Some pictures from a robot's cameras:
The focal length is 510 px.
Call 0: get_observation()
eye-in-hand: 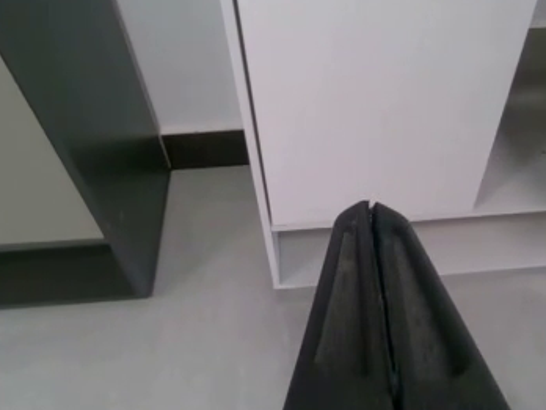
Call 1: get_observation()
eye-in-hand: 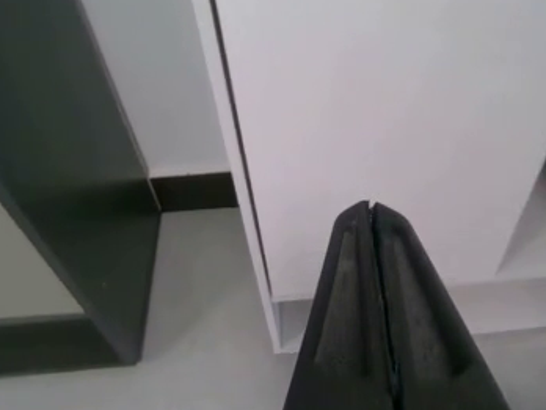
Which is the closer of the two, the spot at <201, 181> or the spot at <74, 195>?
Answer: The spot at <74, 195>.
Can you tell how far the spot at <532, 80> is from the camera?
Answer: Roughly 34.8 centimeters from the viewpoint.
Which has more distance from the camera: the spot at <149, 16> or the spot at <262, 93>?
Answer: It's the spot at <149, 16>.
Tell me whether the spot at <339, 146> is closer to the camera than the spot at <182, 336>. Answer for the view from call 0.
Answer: Yes
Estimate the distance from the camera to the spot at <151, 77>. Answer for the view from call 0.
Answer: Its depth is about 76.9 centimeters.
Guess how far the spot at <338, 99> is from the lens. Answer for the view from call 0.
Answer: 47.4 centimeters, roughly.
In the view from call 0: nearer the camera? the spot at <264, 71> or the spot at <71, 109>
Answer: The spot at <264, 71>, it seems.
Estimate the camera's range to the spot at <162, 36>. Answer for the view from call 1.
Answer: It's roughly 61.8 centimeters from the lens.
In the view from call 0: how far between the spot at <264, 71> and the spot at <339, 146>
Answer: I'd say 11.1 centimeters.
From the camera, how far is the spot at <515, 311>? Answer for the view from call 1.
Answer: Roughly 61.7 centimeters from the viewpoint.
